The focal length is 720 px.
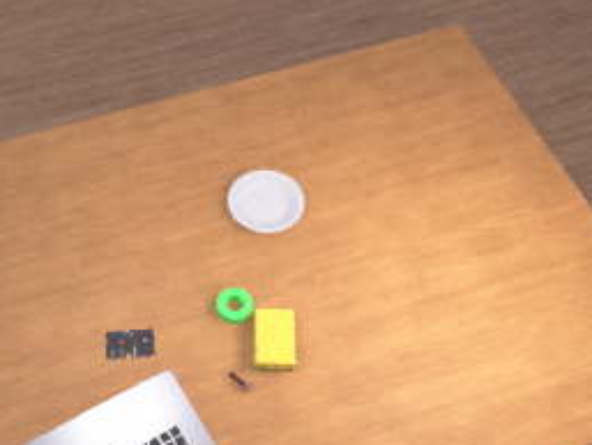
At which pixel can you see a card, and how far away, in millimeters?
(130,344), 1233 millimeters

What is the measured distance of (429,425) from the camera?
4.040ft

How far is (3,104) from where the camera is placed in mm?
2292

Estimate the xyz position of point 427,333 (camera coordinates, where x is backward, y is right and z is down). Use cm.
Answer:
(-132.9, 22.7, 19.9)

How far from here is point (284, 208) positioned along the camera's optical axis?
143.5 cm

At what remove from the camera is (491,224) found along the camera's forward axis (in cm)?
148.0

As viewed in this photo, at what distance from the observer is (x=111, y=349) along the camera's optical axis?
122.2 centimetres

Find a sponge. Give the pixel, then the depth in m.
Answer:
[275, 340], 1.244 m

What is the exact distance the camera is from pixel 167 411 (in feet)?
3.816

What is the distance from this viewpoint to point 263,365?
1.227m

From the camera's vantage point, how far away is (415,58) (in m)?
1.708

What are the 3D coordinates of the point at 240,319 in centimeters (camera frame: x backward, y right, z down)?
(-127.5, -9.9, 17.2)

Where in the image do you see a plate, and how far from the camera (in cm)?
[266,201], 143.9 cm

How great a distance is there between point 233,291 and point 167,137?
0.395 metres
